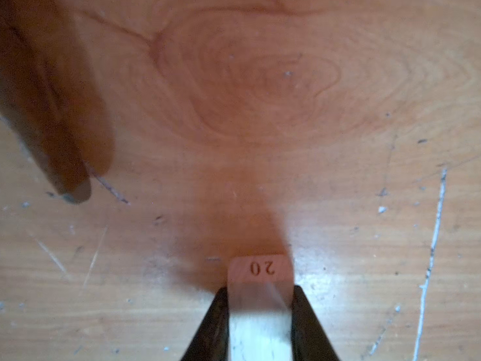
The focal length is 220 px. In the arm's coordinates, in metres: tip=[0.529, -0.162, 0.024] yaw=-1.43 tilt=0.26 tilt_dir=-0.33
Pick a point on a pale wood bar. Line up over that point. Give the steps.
Pale wood bar: at (259, 269)
Where the gripper would land: (259, 297)
Error right in the picture ≈ -0.001 m
Error up in the picture ≈ 0.017 m
Picture right, in the arm's axes = (cos(yaw), sin(yaw)) = (cos(-1.43), sin(-1.43)) = (0.140, -0.990)
Picture up, in the arm's axes = (-sin(yaw), cos(yaw)) = (0.990, 0.140)
Move = error right · picture right + error up · picture up = -0.001 · (0.140, -0.990) + 0.017 · (0.990, 0.140) = (0.017, 0.003) m
New position = tip + move = (0.529, -0.162) + (0.017, 0.003) = (0.546, -0.159) m
Length of the move = √(0.017² + 0.003²) = 0.017 m
Lined up before the move (within 0.02 m)? 0.017 < 0.02, so yes
